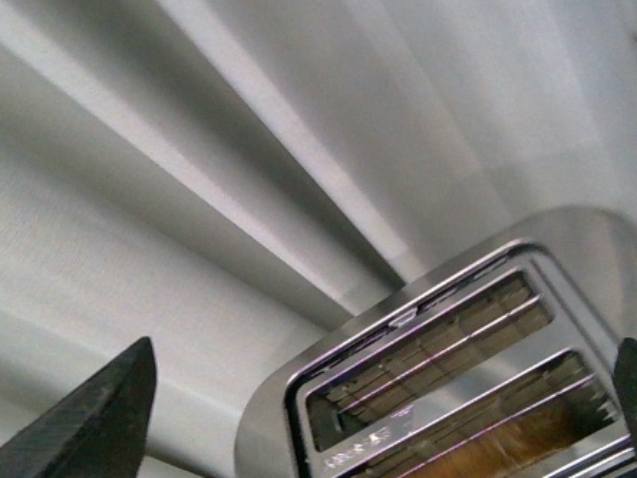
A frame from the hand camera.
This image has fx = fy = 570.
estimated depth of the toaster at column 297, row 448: 12.0 in
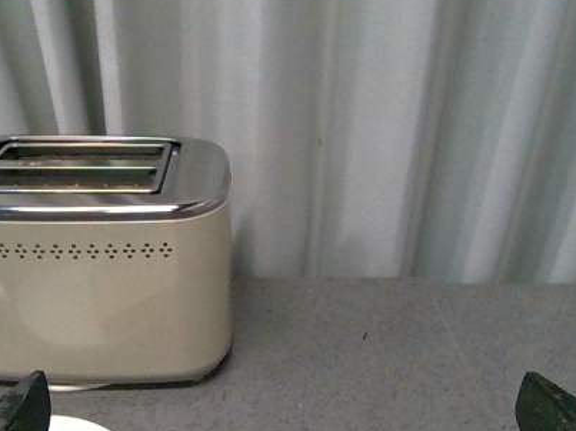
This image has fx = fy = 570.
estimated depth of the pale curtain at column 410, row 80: 22.6 in
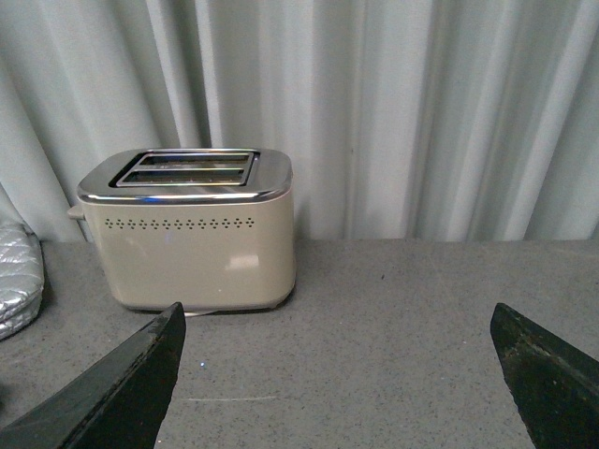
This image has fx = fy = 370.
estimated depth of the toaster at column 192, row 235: 16.7 in
